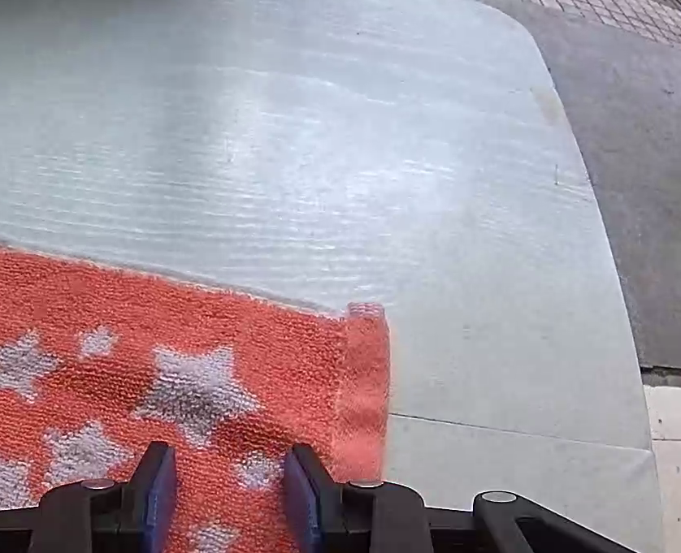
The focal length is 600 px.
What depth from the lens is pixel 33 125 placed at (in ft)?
0.81

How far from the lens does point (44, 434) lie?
161 millimetres

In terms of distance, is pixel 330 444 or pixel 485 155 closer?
pixel 330 444

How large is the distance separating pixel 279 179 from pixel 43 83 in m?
0.14

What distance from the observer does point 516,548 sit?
7.4 cm

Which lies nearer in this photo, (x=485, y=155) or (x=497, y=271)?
(x=497, y=271)

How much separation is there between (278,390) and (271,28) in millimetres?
227

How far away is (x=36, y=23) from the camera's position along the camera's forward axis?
30.8 centimetres

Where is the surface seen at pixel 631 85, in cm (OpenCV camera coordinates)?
(112.7, -72.0, 204.5)

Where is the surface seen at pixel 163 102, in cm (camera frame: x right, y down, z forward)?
(-8.1, -8.3, 26.9)

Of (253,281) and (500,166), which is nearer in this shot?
(253,281)

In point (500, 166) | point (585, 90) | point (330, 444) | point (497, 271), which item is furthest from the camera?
point (585, 90)

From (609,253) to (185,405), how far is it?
0.19m

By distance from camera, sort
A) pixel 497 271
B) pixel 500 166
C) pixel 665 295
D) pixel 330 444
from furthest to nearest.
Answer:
pixel 665 295, pixel 500 166, pixel 497 271, pixel 330 444

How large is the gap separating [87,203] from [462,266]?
0.15m

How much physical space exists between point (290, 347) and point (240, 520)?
0.06 m

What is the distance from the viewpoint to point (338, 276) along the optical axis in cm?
22.0

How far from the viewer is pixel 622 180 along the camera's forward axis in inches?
63.94

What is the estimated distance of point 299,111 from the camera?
10.97 inches

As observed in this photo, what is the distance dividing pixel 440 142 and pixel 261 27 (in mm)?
128

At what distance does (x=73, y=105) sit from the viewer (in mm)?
261

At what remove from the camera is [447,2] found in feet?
1.28

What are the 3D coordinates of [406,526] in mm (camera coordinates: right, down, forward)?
(11, 36, 82)
